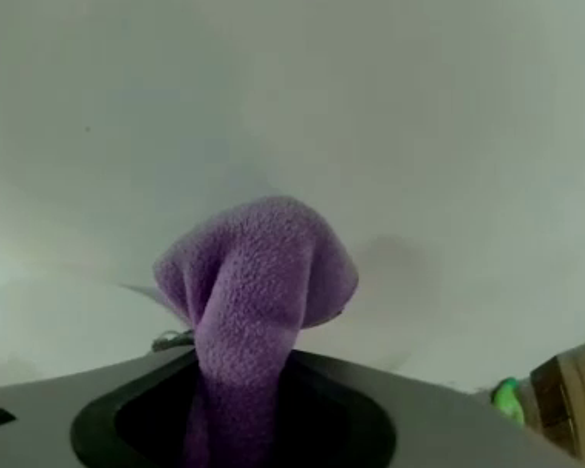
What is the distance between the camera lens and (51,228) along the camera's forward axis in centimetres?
10.6

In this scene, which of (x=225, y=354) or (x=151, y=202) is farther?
(x=151, y=202)

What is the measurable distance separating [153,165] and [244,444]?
128mm

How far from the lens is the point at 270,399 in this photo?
0.074m

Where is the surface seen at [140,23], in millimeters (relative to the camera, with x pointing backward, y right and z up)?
(-67, -60, 95)

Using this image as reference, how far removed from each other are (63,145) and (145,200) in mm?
60

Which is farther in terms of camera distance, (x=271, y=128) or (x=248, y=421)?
(x=271, y=128)

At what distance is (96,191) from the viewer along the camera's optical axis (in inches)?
3.82

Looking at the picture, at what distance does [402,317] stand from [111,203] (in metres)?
0.203

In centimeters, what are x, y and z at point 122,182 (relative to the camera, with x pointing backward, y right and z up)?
(-9.8, -8.7, 2.8)

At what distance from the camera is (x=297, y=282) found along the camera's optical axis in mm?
83

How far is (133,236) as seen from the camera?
114mm

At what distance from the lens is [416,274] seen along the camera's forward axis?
0.144m

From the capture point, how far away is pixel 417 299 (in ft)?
0.505

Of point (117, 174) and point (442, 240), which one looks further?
point (442, 240)

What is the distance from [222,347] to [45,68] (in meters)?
0.164

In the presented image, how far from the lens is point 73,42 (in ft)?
0.199
